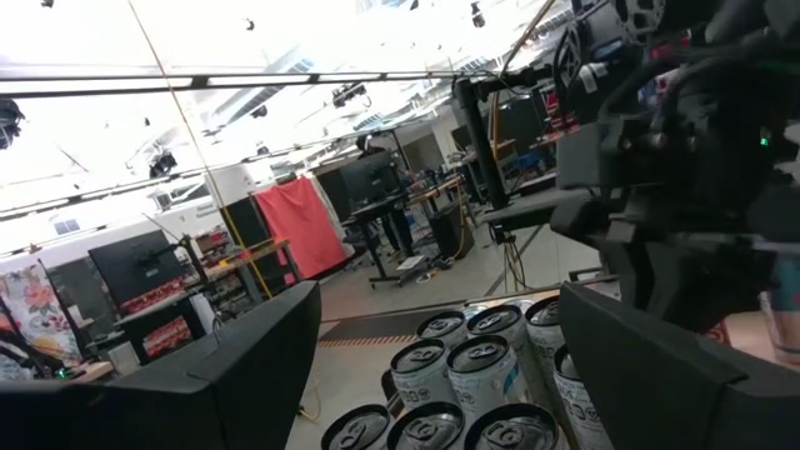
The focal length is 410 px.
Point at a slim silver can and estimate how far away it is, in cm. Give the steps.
Pixel: (488, 380)
Opposite edges: (454, 388), (518, 362)
Span in pixels = √((518 − 454)² + (388 − 362)²) = 69 px
Real span ≈ 5.4 cm
Depth = focal length × real span ÷ span in pixels = 410 × 5.4 ÷ 69 = 32.1 cm
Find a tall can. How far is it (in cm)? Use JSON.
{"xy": [418, 361], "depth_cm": 36.0}
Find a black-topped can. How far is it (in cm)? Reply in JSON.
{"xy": [359, 429], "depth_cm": 29.1}
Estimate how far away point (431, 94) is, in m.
5.31
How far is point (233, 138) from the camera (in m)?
4.90
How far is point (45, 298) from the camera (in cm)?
342.2
